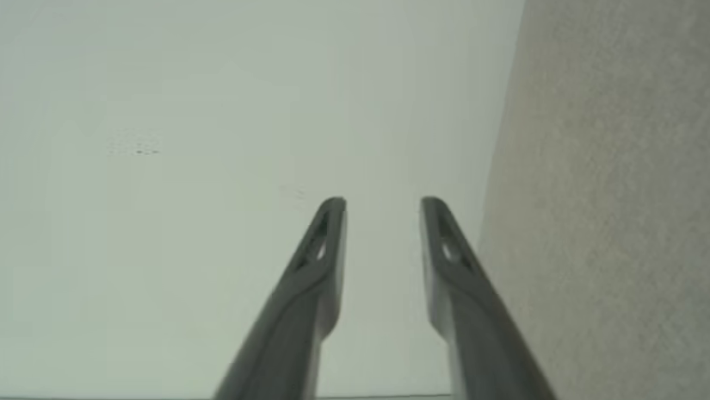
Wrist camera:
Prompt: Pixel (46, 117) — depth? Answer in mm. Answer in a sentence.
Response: In this image, the depth of pixel (46, 117) is roughly 639 mm.

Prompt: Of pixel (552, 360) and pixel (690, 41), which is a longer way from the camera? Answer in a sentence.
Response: Comparing how far pixel (552, 360) and pixel (690, 41) are from the camera, the farther is pixel (552, 360).

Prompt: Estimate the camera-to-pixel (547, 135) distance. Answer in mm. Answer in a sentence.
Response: The estimated depth of pixel (547, 135) from the camera is 262 mm.

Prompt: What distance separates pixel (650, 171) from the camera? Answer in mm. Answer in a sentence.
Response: In this image, the depth of pixel (650, 171) is roughly 167 mm.

